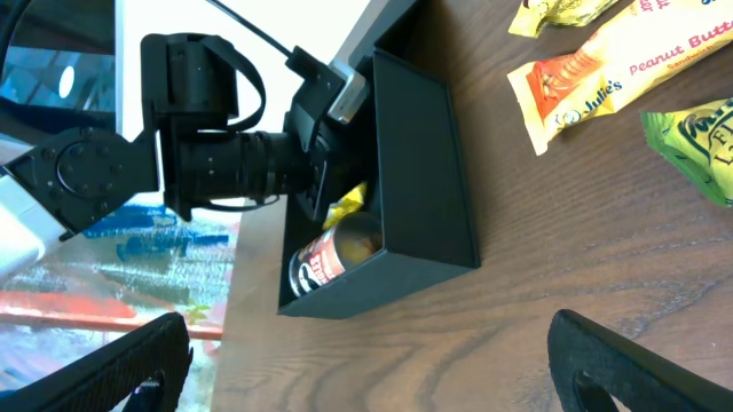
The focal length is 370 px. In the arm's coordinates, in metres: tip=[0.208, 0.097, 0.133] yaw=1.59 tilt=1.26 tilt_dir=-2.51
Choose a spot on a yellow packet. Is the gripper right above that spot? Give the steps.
Yellow packet: at (574, 87)
Spot straight below the gripper: (657, 362)
Offset right in the image ≈ 0.012 m (as if seen from straight overhead; perspective puts the point's pixel left of the landing spot)
Offset up in the image ≈ 0.138 m
Image right, in the arm's axes = (cos(yaw), sin(yaw)) = (cos(1.59), sin(1.59)) = (-0.019, 1.000)
Image up, in the arm's axes = (-sin(yaw), cos(yaw)) = (-1.000, -0.019)
Move = offset right * image right + offset up * image up = 0.012 * (-0.019, 1.000) + 0.138 * (-1.000, -0.019) = (-0.138, 0.009) m
Target = tip + move = (0.208, 0.097) + (-0.138, 0.009) = (0.070, 0.106) m
Distance to move = sqrt((-0.138)^2 + 0.009^2) = 0.138 m
Lined up (within 0.02 m)? 0.138 >= 0.02, so no
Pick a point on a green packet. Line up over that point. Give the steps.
Green packet: at (688, 133)
Spot straight below the gripper: (657, 362)
Offset right in the image ≈ 0.050 m
Offset up in the image ≈ 0.078 m
Image right, in the arm's axes = (cos(yaw), sin(yaw)) = (cos(1.59), sin(1.59)) = (-0.019, 1.000)
Image up, in the arm's axes = (-sin(yaw), cos(yaw)) = (-1.000, -0.019)
Move = offset right * image right + offset up * image up = 0.050 * (-0.019, 1.000) + 0.078 * (-1.000, -0.019) = (-0.079, 0.049) m
Target = tip + move = (0.208, 0.097) + (-0.079, 0.049) = (0.129, 0.146) m
Distance to move = sqrt((-0.079)^2 + 0.049^2) = 0.093 m
Already lined up (within 0.02 m)? 0.093 >= 0.02, so no
